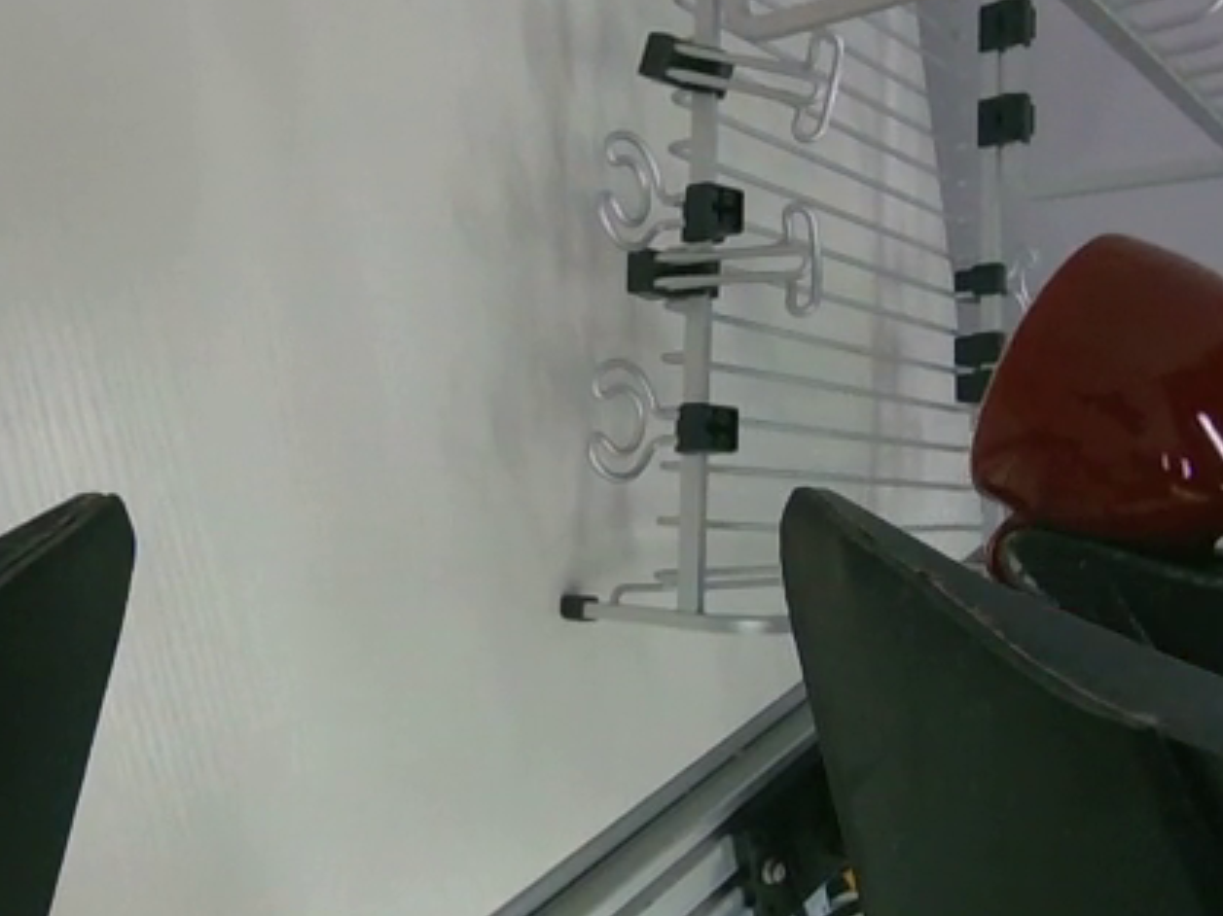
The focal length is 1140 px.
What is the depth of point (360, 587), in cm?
44.0
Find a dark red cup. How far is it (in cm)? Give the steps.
Pixel: (1151, 404)
Opposite edges: (1086, 533), (1215, 275)
Size in pixels = √((1215 - 1086)² + (533 - 275)²) = 288 px
Real size ≈ 9.8 cm
Depth = focal length × real size / size in pixels = 1140 × 9.8 / 288 = 38.8 cm
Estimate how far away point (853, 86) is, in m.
0.707
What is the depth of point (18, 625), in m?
0.113
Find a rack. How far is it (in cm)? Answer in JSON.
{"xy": [815, 30], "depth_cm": 46.0}
